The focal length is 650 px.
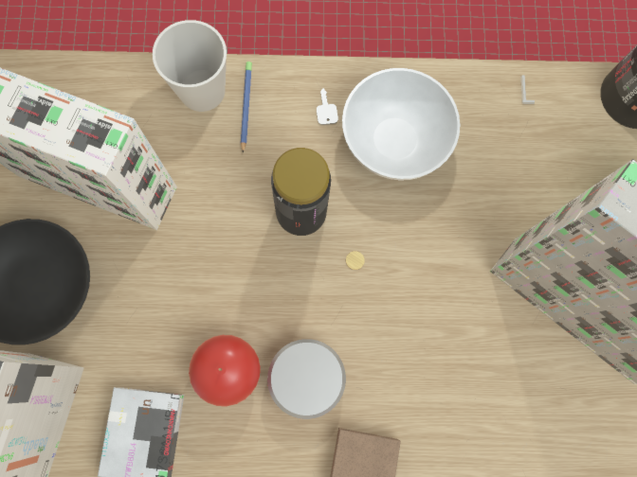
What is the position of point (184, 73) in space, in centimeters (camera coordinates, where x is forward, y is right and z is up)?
(79.9, -16.4, 20.3)

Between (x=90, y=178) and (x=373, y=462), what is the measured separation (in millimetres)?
408

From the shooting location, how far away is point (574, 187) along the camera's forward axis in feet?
2.597

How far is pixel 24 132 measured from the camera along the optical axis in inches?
22.53

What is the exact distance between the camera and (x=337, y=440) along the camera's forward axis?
69.6cm

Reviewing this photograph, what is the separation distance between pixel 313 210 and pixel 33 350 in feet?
1.172

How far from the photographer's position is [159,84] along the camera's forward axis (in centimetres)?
80.8

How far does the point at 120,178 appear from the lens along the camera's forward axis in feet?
1.973

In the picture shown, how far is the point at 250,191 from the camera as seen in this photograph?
0.780 metres

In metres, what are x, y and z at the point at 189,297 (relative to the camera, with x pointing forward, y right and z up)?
(0.751, -0.149, -0.068)

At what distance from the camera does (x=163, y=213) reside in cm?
76.6

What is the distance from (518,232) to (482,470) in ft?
0.913

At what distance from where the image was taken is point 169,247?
2.504 feet

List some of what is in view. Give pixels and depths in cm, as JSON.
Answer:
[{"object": "pencil", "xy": [245, 104], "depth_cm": 79.7}, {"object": "coin", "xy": [354, 260], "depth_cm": 76.3}, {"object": "key", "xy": [326, 111], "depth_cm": 80.2}]

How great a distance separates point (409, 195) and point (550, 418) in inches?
11.93
